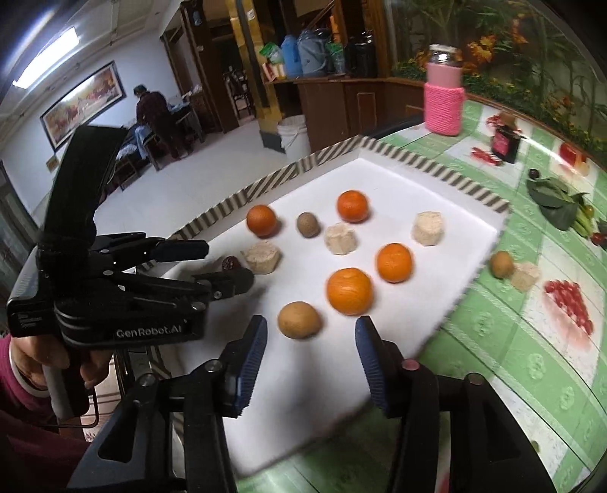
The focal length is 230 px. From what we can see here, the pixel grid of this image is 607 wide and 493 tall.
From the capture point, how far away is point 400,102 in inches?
41.25

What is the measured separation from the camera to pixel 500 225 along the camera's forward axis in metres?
0.180

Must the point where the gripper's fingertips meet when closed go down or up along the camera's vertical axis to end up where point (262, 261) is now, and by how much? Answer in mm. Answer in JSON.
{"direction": "up", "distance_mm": 36}

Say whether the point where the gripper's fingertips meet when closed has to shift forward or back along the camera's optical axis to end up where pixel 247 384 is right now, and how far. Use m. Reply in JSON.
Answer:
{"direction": "back", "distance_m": 0.054}

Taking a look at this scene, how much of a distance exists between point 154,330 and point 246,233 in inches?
6.56

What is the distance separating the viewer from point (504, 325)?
133 millimetres

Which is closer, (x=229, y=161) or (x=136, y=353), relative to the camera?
(x=136, y=353)

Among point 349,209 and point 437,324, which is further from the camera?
point 349,209

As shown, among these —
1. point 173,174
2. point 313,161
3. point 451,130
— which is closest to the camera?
point 313,161

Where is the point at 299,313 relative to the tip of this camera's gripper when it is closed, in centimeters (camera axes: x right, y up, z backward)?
(-0.8, 0.2, -2.1)

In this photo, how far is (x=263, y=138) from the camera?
2.170 metres

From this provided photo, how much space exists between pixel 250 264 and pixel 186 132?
3.892 metres

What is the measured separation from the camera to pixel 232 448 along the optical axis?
0.372ft

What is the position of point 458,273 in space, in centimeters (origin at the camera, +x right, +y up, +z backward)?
(12.6, -1.1, -16.9)

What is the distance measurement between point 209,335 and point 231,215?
13.2 centimetres

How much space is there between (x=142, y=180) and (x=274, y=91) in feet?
8.137

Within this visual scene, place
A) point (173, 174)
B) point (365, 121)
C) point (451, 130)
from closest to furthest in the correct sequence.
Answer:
point (451, 130)
point (365, 121)
point (173, 174)

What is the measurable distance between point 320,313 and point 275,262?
6.2 centimetres

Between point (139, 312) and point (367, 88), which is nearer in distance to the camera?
point (139, 312)

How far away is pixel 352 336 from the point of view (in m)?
0.156

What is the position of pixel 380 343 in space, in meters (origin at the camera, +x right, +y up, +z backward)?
(0.030, -0.034, -0.090)

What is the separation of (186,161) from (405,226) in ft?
10.569

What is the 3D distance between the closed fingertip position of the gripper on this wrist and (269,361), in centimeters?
5.2

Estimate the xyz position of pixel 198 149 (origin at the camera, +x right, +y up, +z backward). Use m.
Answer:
(-1.613, 1.604, -2.823)

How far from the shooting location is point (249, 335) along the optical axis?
0.318ft

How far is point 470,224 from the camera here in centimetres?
20.0

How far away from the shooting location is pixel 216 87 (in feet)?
8.350
